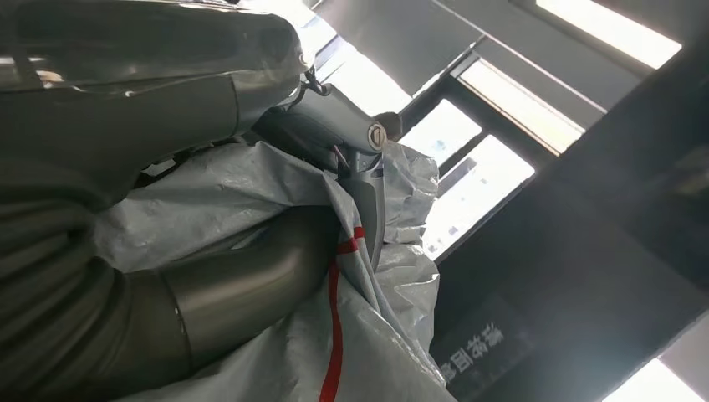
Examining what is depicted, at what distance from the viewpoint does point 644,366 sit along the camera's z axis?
9.60 inches
